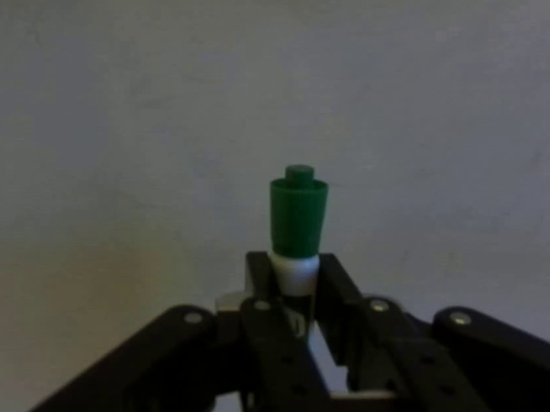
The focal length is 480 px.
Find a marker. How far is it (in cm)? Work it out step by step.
Position in the image: (298, 191)
Opposite edges: (271, 250), (317, 251)
Apparent span = √((317 − 271)² + (251 − 250)²) = 46 px
Real span ≈ 1.5 cm
Depth = focal length × real span / apparent span = 480 × 1.5 / 46 = 15.7 cm
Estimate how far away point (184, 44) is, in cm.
19.5
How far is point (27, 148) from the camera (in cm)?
22.8
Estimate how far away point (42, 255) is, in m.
0.240
